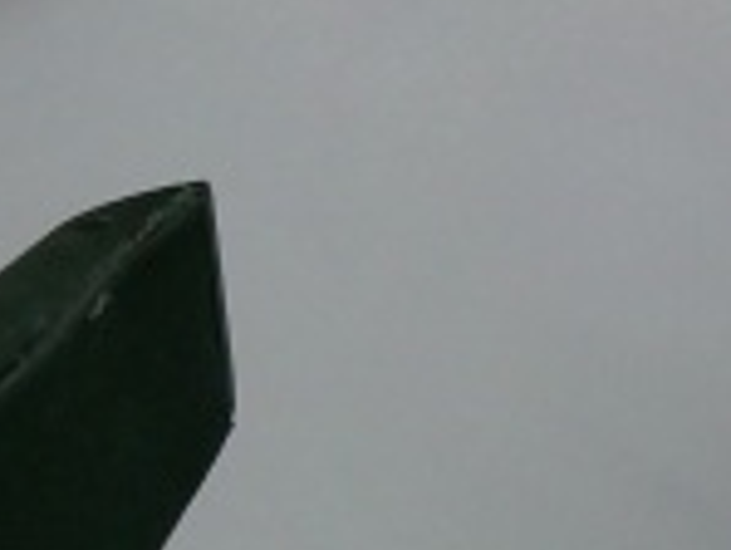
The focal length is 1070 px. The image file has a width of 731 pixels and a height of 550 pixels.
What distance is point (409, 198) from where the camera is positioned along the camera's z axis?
30.8 centimetres

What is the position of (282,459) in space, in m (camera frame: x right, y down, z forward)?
(-0.017, 0.041, 0.256)

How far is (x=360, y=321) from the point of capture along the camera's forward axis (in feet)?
0.917

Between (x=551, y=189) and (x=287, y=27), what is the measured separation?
13.6cm

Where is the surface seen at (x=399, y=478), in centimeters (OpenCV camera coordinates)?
(0.9, 4.4, 24.4)

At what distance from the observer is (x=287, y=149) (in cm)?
33.7

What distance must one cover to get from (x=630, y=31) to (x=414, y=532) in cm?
19.0

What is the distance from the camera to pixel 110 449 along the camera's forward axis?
85 millimetres

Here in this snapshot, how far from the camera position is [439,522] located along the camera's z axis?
234mm

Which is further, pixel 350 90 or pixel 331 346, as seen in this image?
pixel 350 90

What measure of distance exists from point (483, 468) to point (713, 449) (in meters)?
0.051

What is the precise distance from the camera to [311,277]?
11.61 inches

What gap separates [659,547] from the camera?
8.53 inches

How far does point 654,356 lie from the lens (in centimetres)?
24.9

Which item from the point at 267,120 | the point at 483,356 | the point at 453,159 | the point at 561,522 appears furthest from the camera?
the point at 267,120

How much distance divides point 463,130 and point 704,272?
0.309 feet

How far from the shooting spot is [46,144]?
364mm

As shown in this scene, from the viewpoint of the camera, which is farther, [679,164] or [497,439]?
[679,164]

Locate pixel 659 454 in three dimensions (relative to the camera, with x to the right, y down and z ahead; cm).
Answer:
(6.4, 4.0, 23.1)

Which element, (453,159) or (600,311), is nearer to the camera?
(600,311)

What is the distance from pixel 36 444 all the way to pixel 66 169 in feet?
0.947

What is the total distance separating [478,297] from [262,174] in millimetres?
88

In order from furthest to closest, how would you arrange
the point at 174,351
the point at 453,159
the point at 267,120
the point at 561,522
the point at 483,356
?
the point at 267,120 > the point at 453,159 > the point at 483,356 > the point at 561,522 > the point at 174,351
